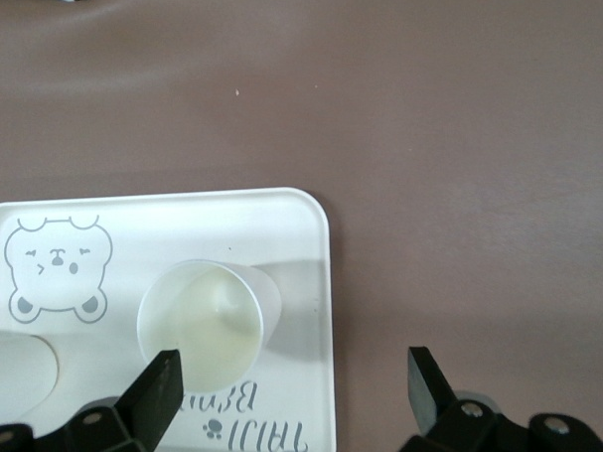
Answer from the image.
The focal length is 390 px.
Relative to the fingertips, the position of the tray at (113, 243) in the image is higher.
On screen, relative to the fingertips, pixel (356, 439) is lower.
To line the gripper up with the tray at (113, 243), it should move 16.0 cm to the left and 1.8 cm up.
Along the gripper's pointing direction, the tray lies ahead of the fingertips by 15.9 cm.
